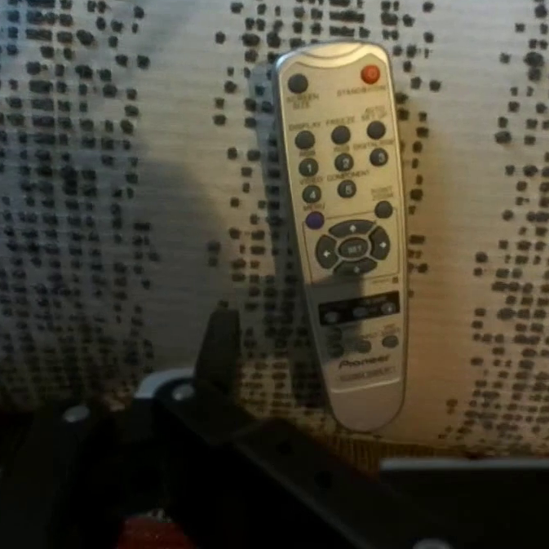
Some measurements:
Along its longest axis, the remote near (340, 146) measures 17.6cm.
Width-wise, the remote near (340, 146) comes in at 4.6cm.
